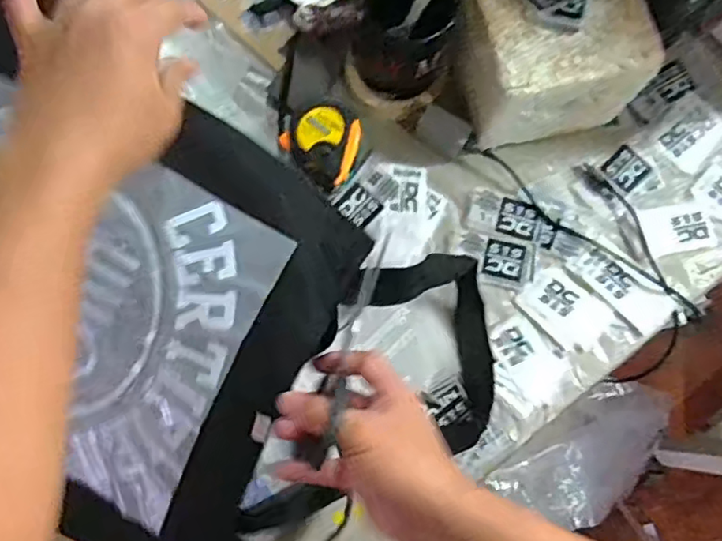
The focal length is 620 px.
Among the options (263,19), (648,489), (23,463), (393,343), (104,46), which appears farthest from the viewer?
(648,489)

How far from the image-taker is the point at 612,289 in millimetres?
589

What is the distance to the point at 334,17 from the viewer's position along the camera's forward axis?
0.60m

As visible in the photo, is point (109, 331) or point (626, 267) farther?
point (626, 267)

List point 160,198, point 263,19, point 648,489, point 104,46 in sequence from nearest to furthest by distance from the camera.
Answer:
point 104,46, point 160,198, point 263,19, point 648,489

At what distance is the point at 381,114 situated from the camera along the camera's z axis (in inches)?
23.76

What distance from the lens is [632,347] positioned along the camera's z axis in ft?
1.90

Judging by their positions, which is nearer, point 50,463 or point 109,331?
point 50,463

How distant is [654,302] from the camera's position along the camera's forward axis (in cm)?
59.0

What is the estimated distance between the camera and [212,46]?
2.045ft

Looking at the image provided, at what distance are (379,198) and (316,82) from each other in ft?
0.44

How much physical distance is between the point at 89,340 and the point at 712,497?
1287mm

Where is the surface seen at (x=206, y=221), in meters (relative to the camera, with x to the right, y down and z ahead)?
(-0.119, -0.038, 0.466)

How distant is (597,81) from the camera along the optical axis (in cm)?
52.8

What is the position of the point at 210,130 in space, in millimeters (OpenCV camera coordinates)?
(-125, -115, 501)

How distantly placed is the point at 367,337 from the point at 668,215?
315 millimetres

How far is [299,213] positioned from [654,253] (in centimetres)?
34.5

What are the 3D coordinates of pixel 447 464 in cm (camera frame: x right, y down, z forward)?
(5.2, 11.9, 38.1)

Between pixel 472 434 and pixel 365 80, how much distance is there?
0.35m

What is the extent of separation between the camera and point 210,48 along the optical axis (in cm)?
62.3

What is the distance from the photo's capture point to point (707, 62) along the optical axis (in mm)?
644

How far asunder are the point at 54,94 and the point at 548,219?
45.6 centimetres
